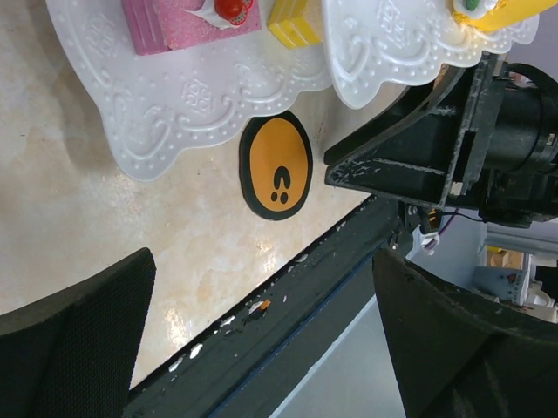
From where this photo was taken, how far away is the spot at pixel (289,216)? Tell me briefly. Approximately 31.5 cm.
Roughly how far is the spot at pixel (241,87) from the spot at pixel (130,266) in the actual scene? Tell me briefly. It comes to 16.0 cm.
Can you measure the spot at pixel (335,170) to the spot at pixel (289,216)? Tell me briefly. Approximately 6.6 cm.
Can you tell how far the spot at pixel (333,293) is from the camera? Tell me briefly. It's about 38.7 cm away.
